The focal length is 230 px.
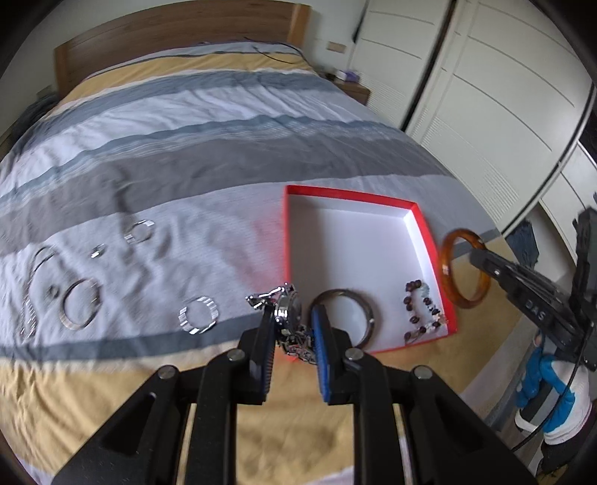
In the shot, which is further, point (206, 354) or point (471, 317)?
point (471, 317)

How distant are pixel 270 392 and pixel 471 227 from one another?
1.584ft

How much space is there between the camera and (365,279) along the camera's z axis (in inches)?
10.79

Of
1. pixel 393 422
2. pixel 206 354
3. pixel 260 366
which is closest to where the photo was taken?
pixel 393 422

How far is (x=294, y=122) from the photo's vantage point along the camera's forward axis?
1.566ft

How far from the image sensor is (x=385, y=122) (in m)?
0.63

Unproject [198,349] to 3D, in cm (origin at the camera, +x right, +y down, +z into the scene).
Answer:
(-9.4, 9.6, 19.4)

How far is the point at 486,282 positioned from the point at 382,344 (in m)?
0.13

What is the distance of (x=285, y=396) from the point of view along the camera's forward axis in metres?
0.18

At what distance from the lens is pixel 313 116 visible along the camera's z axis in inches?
21.38

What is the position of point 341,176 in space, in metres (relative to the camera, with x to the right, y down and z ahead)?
(0.080, -0.129, 0.376)

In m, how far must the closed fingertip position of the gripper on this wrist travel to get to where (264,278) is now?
0.12

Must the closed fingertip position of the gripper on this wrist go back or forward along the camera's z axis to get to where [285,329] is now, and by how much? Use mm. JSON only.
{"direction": "back", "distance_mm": 29}

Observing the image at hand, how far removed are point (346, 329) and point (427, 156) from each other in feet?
1.85

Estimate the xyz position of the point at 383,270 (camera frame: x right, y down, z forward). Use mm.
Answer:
(116, 25, 286)

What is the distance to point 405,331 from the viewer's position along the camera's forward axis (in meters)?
0.24

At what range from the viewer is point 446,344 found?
0.23m

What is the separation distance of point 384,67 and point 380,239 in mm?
1645

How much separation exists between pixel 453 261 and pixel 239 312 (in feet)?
1.09

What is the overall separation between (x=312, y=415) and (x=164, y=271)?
0.717ft

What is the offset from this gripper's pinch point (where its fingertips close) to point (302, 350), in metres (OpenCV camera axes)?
(0.003, 0.012, -0.029)

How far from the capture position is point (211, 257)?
25.2 centimetres

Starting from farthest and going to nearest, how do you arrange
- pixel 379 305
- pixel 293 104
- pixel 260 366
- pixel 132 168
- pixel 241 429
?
pixel 293 104 > pixel 132 168 > pixel 379 305 > pixel 241 429 > pixel 260 366

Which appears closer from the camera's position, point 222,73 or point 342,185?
point 342,185

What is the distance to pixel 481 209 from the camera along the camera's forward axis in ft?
1.48

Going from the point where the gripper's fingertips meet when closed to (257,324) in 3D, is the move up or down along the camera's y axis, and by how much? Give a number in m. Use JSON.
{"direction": "down", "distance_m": 0.038}

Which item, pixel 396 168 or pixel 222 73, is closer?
pixel 396 168
